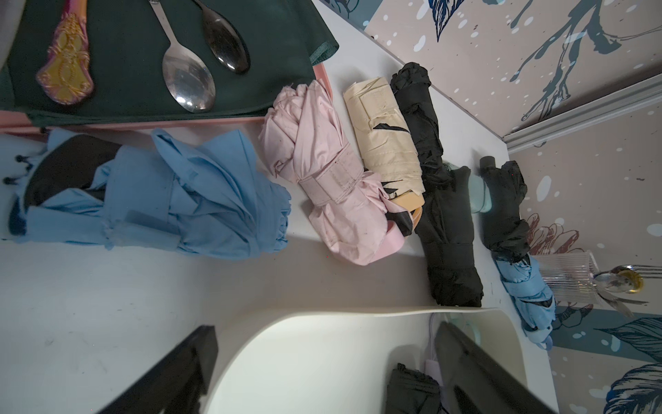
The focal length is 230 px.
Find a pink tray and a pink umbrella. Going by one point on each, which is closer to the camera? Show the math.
Pink tray: at (143, 123), depth ≈ 17.4 cm
Pink umbrella: at (323, 171), depth ≈ 20.6 cm
Comparison: 17.4 < 20.6
Closer: pink tray
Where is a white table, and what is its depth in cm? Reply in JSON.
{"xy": [107, 304], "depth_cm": 15.0}
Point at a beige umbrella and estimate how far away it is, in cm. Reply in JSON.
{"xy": [385, 137], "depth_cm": 28.5}
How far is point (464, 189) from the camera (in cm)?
32.4
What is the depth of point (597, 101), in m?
0.542
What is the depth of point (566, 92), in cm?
56.6
